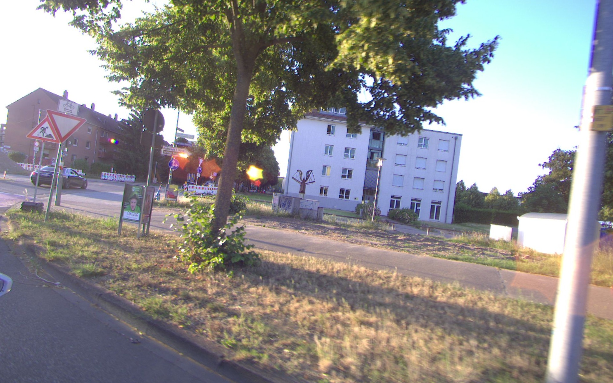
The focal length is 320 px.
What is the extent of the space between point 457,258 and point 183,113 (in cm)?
974

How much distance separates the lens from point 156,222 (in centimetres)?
1124

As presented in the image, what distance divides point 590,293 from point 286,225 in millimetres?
12198

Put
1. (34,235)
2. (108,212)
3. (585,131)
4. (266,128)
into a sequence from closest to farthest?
(585,131) → (34,235) → (266,128) → (108,212)

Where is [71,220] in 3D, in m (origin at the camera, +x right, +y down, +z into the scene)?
(-6.91, 0.57, 9.20)

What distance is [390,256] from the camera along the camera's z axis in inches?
376

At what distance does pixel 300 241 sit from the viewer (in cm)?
1074

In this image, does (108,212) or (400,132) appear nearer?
(400,132)

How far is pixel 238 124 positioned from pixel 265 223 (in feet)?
29.5

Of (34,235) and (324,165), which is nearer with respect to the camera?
(34,235)

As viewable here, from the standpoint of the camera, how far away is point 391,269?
24.9 feet

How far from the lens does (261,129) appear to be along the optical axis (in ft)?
27.6

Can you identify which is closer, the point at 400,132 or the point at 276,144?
the point at 400,132

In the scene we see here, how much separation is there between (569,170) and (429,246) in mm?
64944

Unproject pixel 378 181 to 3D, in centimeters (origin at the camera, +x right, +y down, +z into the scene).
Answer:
(979, -255, 4366)

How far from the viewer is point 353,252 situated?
9591mm

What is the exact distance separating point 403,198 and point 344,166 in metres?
9.20

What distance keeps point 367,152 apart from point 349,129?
3799 cm

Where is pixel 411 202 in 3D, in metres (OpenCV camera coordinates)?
(14.30, 0.35, 43.46)

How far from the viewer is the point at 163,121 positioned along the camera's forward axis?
8.24m

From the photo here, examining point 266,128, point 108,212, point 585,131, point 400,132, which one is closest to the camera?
point 585,131

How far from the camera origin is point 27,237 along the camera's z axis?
626 cm

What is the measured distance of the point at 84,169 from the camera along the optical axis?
170 ft
